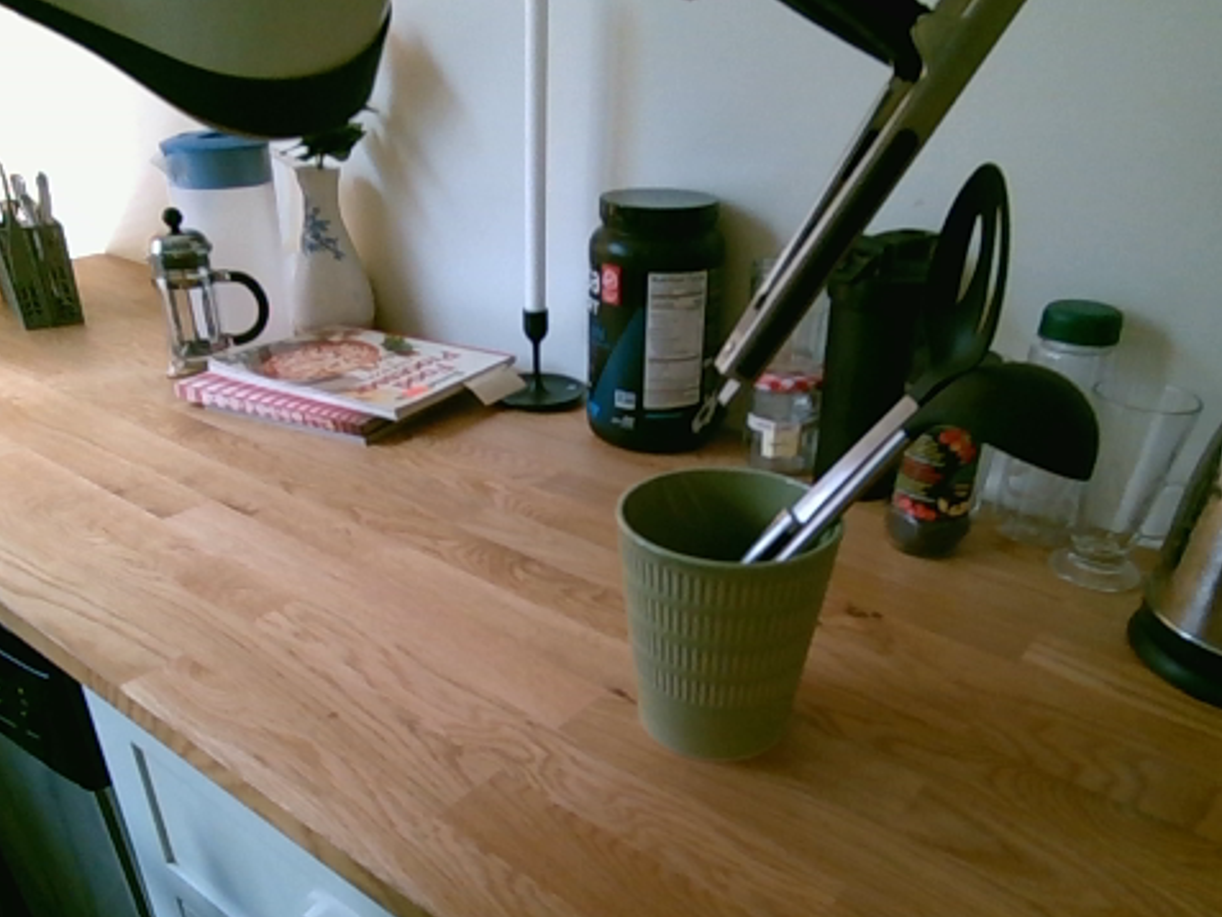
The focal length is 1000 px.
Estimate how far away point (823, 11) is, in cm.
43.8
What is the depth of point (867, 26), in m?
0.438
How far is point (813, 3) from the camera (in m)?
0.434
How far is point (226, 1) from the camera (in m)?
0.324
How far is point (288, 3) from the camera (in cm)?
32.8
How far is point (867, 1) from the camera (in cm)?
43.3
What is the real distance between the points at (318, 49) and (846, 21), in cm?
23.3
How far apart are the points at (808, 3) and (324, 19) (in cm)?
22.1
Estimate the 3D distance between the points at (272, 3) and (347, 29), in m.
0.028
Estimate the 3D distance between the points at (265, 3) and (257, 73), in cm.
2.2
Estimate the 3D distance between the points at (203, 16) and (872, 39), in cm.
28.3
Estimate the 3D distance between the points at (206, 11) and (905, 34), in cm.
29.7
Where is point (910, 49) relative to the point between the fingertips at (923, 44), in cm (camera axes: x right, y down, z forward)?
-0.8, 0.7, -0.8
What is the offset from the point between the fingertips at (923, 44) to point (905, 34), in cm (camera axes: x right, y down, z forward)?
-1.2, 0.2, -1.2
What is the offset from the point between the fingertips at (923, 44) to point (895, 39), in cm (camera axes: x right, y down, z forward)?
-1.7, 0.5, -1.3
